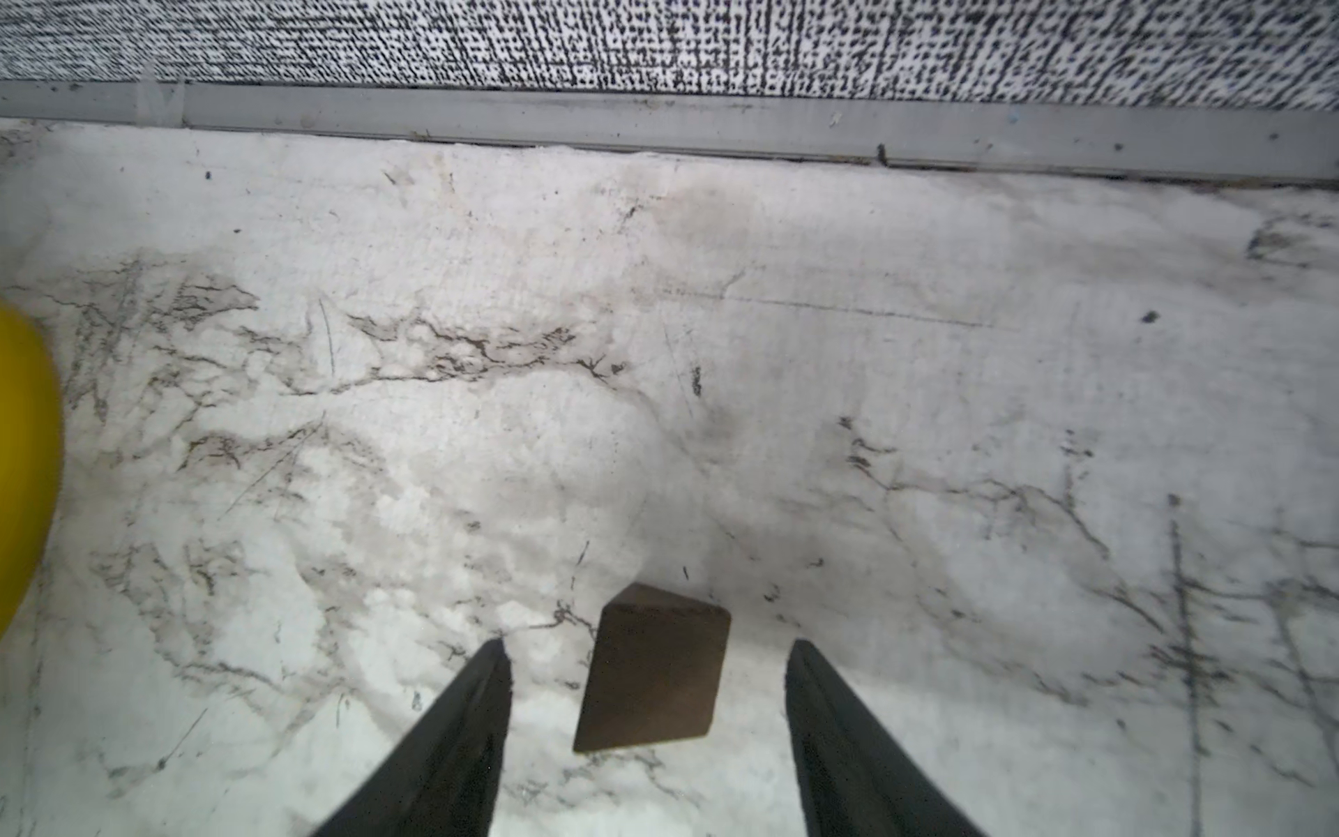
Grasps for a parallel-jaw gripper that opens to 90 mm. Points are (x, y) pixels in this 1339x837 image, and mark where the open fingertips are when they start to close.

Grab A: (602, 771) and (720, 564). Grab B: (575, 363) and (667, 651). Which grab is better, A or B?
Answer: A

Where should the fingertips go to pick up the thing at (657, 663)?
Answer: [[628, 778], [659, 542]]

